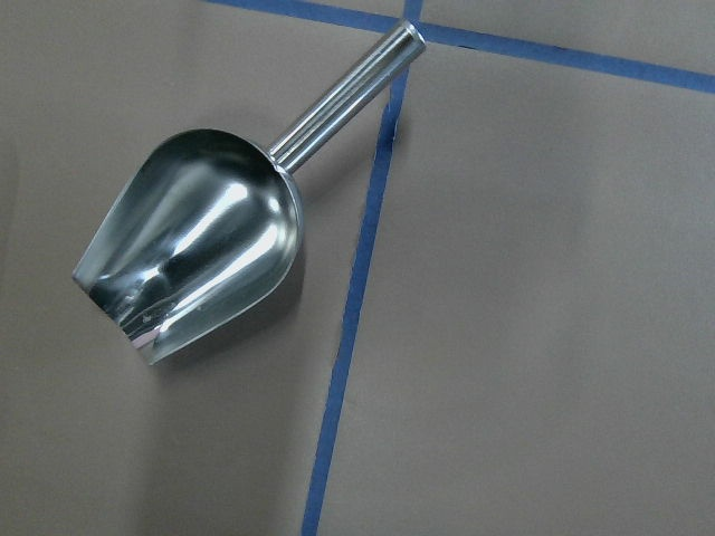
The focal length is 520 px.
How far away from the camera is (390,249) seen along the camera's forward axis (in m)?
0.311

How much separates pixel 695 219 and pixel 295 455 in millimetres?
278

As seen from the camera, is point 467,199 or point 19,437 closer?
point 467,199

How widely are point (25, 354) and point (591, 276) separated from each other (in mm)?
352

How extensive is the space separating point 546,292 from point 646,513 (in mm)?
149

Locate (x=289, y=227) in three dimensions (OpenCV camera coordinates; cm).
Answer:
(-3.8, -2.1, 28.3)

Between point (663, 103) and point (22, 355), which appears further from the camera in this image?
point (22, 355)

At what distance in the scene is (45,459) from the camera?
32.7 centimetres

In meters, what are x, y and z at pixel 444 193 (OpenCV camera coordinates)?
(0.051, -0.043, 0.307)

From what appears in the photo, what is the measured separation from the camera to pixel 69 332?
12.68 inches

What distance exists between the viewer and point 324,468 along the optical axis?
32.0 centimetres

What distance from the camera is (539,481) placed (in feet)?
1.032

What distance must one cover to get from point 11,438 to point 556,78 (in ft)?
1.320

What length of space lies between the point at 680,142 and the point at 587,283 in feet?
0.320

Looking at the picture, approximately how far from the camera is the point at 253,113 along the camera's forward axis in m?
0.310

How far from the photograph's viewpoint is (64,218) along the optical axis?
1.044 feet

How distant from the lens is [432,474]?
0.317m

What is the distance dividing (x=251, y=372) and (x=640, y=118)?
276 millimetres

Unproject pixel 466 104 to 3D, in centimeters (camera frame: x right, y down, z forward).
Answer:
(6.3, -9.5, 30.4)

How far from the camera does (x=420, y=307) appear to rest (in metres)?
0.312
